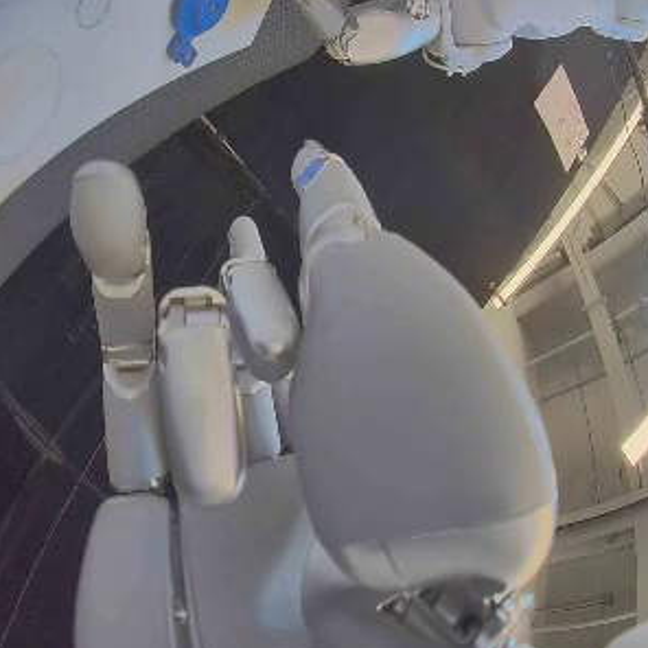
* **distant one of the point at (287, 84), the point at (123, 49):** The point at (287, 84)
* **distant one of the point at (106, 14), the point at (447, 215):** The point at (447, 215)
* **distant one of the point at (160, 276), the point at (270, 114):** The point at (270, 114)
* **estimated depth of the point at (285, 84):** 81.5 centimetres
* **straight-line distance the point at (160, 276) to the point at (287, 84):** 61.5 centimetres
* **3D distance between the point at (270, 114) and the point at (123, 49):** 81.6 centimetres
